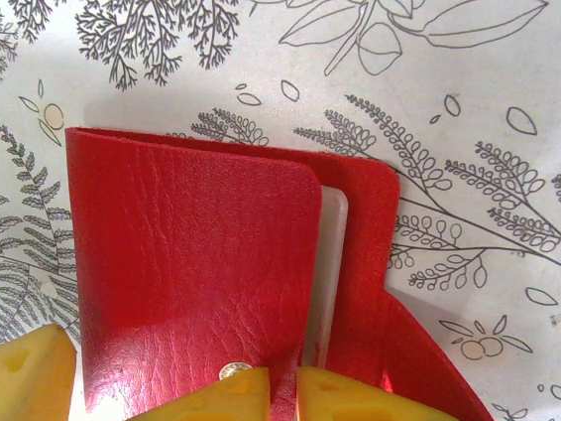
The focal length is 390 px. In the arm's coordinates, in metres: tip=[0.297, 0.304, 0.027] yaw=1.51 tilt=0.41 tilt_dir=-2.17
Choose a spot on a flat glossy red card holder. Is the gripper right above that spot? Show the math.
Flat glossy red card holder: pixel (186, 267)
Going straight down, the gripper lands at: (283, 385)
Offset right in the picture ≈ -0.023 m
Offset up in the picture ≈ 0.029 m
Picture right, in the arm's axes = (cos(yaw), sin(yaw)) = (cos(1.51), sin(1.51)) = (0.061, 0.998)
Picture up, in the arm's axes = (-sin(yaw), cos(yaw)) = (-0.998, 0.061)
Move = offset right × picture right + offset up × picture up = -0.023 × (0.061, 0.998) + 0.029 × (-0.998, 0.061) = (-0.030, -0.021) m
Target = tip + move = (0.297, 0.304) + (-0.030, -0.021) = (0.267, 0.283) m
Length of the move = √((-0.030)² + (-0.021)²) = 0.037 m
Lined up (within 0.02 m)? 0.037 ≥ 0.02, so no
